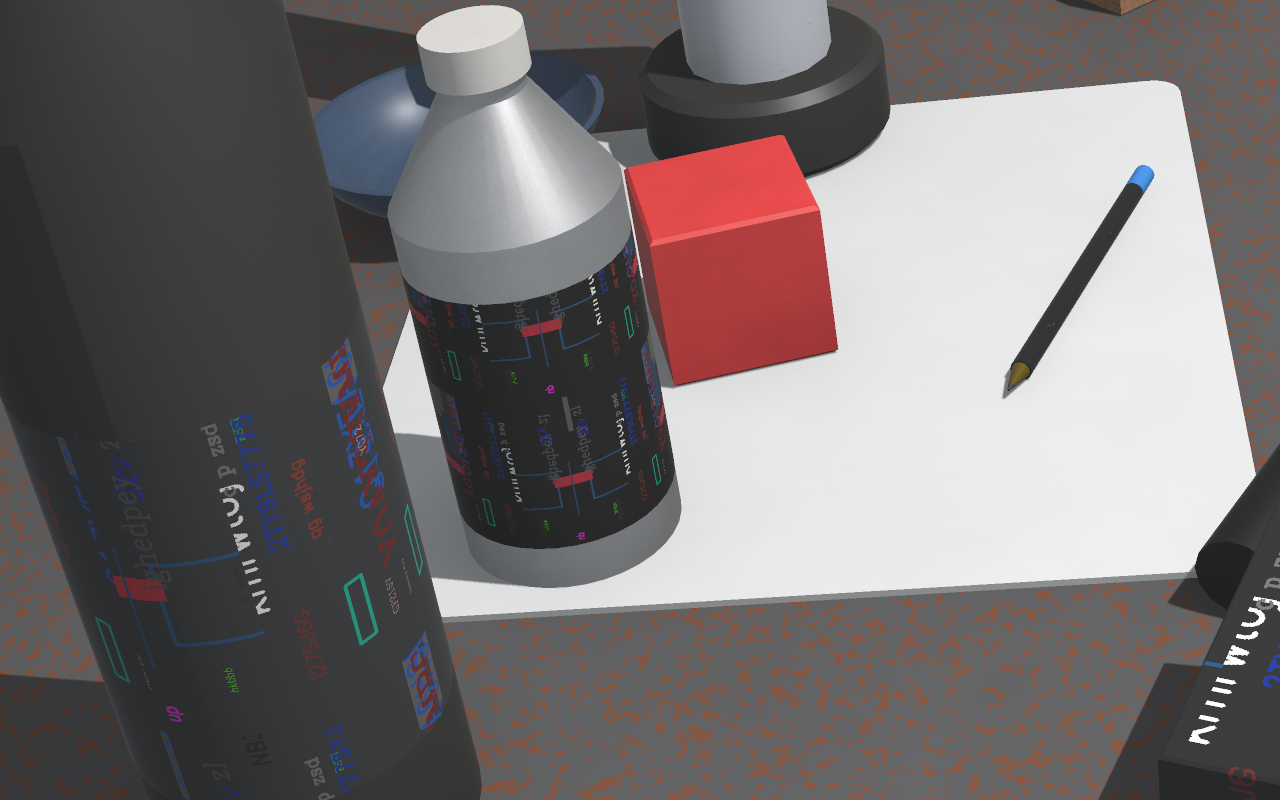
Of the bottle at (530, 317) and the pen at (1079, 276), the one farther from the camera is the pen.
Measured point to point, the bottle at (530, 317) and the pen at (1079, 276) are 0.23 m apart.
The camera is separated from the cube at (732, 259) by 0.78 m.
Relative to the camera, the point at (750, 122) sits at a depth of 0.89 m.
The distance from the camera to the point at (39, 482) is 0.56 m.
